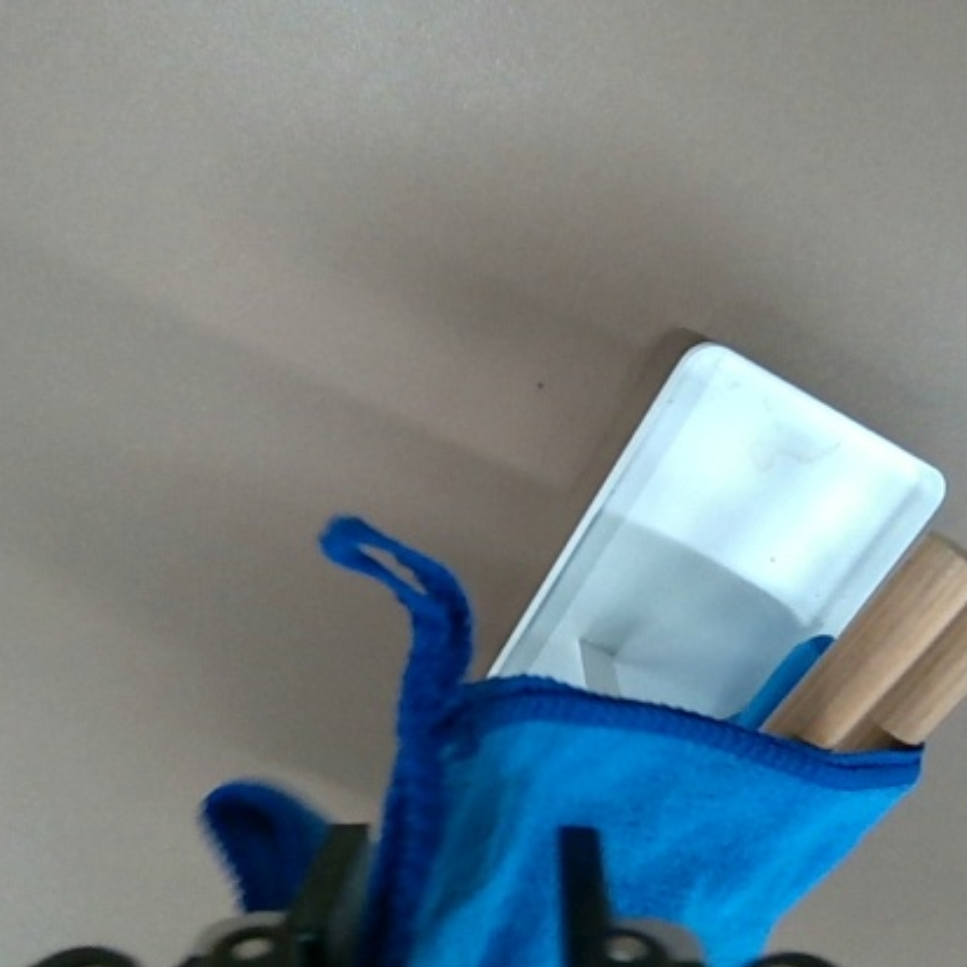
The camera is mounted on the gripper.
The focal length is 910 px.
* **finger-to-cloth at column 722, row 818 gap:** 0.060m
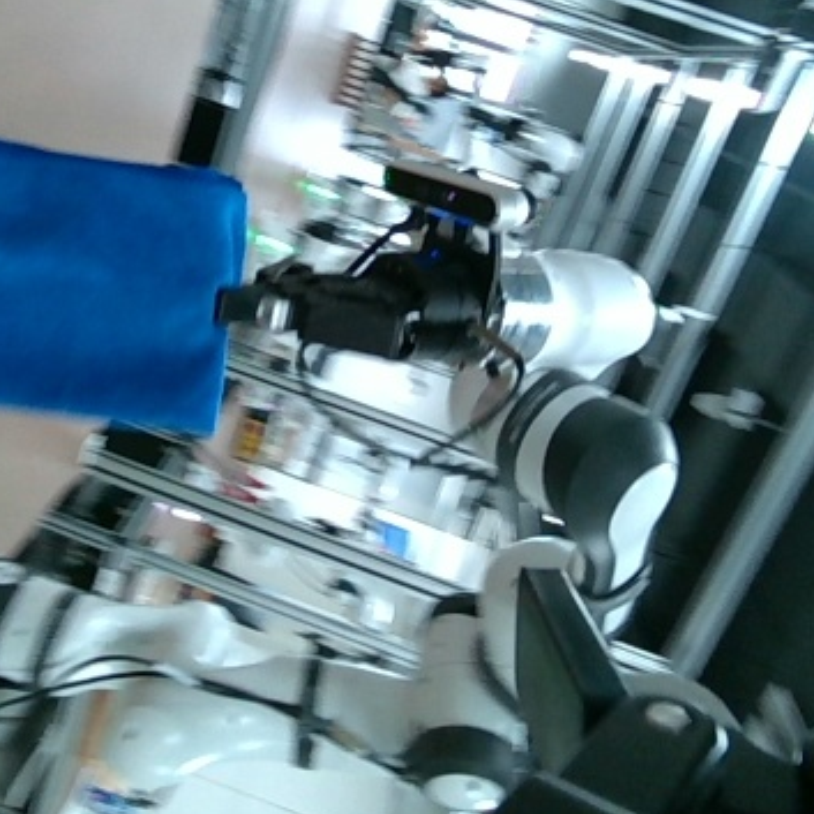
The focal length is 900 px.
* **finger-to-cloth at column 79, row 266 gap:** 0.418m
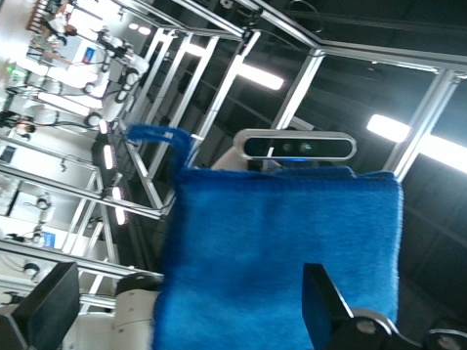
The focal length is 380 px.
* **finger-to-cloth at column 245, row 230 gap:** 0.059m
